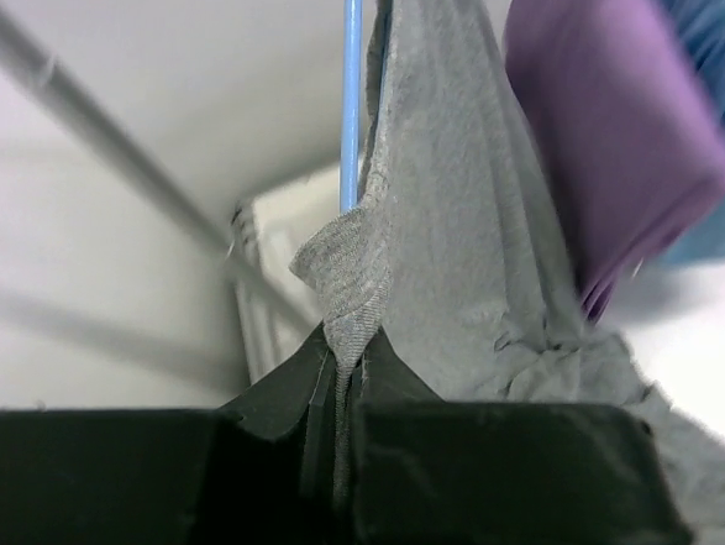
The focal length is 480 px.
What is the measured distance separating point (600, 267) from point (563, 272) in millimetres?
36

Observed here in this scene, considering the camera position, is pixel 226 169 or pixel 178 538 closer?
pixel 178 538

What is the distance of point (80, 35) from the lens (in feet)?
1.698

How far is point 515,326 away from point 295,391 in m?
0.373

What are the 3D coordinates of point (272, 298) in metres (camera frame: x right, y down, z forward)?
(-0.087, 0.025, 0.470)

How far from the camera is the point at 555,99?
1.275 feet

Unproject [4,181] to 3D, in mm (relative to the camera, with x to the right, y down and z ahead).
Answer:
(-335, -85, 448)

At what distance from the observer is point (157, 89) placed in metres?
0.592

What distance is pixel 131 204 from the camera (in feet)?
2.086

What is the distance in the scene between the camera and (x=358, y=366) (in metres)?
0.099

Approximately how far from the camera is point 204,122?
64.7 centimetres

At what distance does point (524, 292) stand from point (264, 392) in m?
0.356

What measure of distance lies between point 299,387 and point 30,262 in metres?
0.459

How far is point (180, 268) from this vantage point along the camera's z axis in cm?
69.7

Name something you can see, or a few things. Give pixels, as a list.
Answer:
- t-shirt (450, 215)

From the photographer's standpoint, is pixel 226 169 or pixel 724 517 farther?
pixel 226 169

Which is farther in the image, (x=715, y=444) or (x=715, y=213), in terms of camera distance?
(x=715, y=444)

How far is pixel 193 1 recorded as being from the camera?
519 mm
